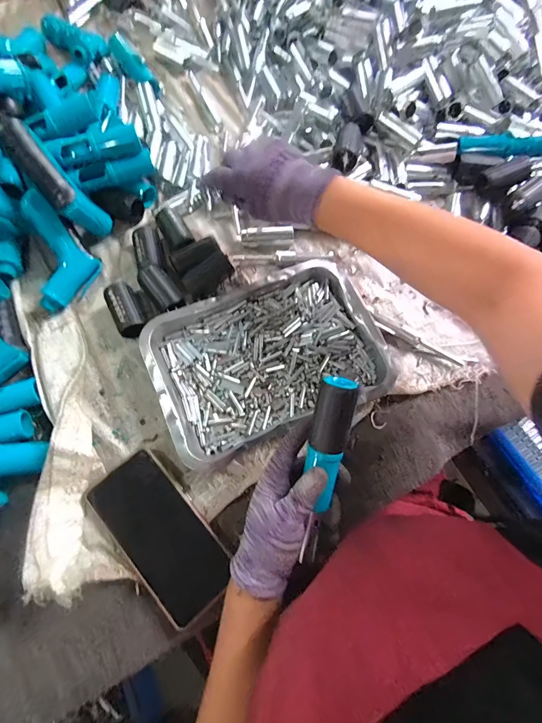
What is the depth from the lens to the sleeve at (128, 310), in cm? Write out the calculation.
Opposite edges: (114, 283), (138, 337)
True size across the view ≈ 7.1 cm
Apparent size = √((138 - 114)² + (337 - 283)²) = 59 px
Focal length ≈ 350 px
Distance = focal length × true size / apparent size = 350 × 7.1 / 59 = 42.1 cm
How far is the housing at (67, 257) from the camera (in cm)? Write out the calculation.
Opposite edges: (21, 197), (95, 279)
True size across the view ≈ 13.3 cm
Apparent size = √((95 - 21)² + (279 - 197)²) = 110 px
Distance = focal length × true size / apparent size = 350 × 13.3 / 110 = 42.3 cm
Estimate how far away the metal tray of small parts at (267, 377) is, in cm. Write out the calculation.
Opposite edges: (161, 410), (379, 330)
True size across the view ≈ 26.5 cm
Apparent size = √((379 - 161)² + (410 - 330)²) = 232 px
Distance = focal length × true size / apparent size = 350 × 26.5 / 232 = 40.0 cm
